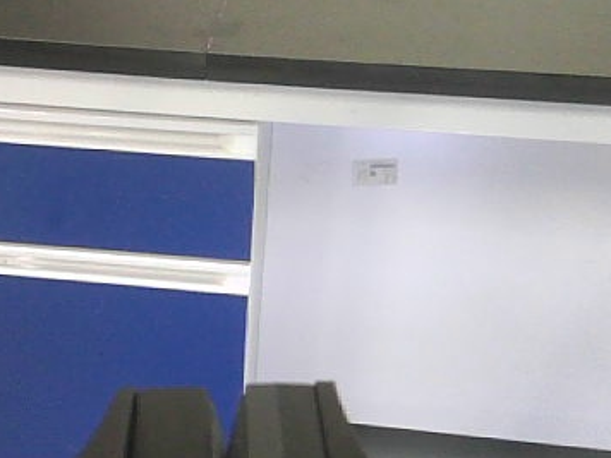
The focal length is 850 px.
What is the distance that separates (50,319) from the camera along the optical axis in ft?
2.756

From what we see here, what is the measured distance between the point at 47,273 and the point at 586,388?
0.826 meters

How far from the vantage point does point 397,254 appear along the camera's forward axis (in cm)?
117.8

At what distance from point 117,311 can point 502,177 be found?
1.760 ft

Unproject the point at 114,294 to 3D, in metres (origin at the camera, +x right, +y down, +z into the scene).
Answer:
(-0.188, 0.064, 0.821)

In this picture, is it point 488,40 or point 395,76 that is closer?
point 395,76

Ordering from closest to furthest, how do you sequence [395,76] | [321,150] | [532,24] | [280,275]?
[395,76] < [532,24] < [321,150] < [280,275]

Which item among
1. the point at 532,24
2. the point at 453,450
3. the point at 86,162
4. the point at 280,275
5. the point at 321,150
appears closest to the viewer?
the point at 86,162

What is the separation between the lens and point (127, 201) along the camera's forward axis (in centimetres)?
76.9

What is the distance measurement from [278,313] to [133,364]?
0.400 meters

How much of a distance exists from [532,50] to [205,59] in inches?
10.95

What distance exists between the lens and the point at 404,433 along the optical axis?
1.306 meters

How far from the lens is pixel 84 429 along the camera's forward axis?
0.912 m

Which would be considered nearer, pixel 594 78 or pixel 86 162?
pixel 594 78

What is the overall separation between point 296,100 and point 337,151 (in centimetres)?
41.2

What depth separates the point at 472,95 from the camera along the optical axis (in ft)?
2.225

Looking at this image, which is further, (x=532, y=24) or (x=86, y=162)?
(x=532, y=24)

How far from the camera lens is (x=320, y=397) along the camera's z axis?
4.30 inches

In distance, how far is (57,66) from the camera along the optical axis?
2.270ft

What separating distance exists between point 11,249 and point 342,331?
57.5 centimetres

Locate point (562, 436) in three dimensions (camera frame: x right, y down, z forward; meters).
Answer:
(0.382, 0.312, 1.327)

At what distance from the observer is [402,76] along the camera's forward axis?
67.9 cm

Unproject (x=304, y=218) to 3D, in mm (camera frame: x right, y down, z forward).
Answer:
(-1, -14, 1154)
